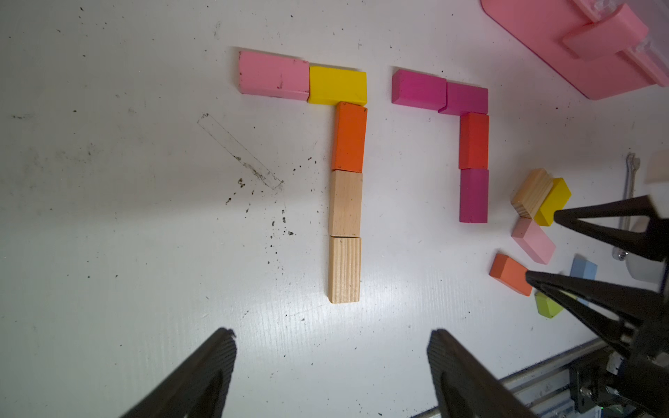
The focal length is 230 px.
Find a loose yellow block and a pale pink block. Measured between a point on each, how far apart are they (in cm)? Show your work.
Loose yellow block: pixel (554, 200), depth ≈ 31.0 cm
Pale pink block: pixel (534, 240), depth ≈ 30.0 cm
Offset in the image plane ≈ 6.0 cm
Depth offset = 31.0 − 30.0 = 1.0 cm
Straight-line distance = √(offset in the image plane² + depth offset²) = √(6.0² + 1.0²) = 6.1 cm
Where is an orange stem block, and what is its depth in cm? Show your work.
Pixel: (348, 137)
Edge pixels: (334, 136), (365, 138)
Apparent size = √((365 − 334)² + (138 − 136)²) = 31 px
Physical size ≈ 3.1 cm
Distance = focal length × physical size / apparent size = 230 × 3.1 / 31 = 23.0 cm
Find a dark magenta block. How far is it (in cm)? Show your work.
Pixel: (473, 195)
Edge pixels: (460, 195), (488, 196)
Apparent size = √((488 − 460)² + (196 − 195)²) = 28 px
Physical size ≈ 3.1 cm
Distance = focal length × physical size / apparent size = 230 × 3.1 / 28 = 25.5 cm
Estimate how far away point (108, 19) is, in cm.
17.9
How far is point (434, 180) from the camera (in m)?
0.27
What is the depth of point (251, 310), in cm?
21.4
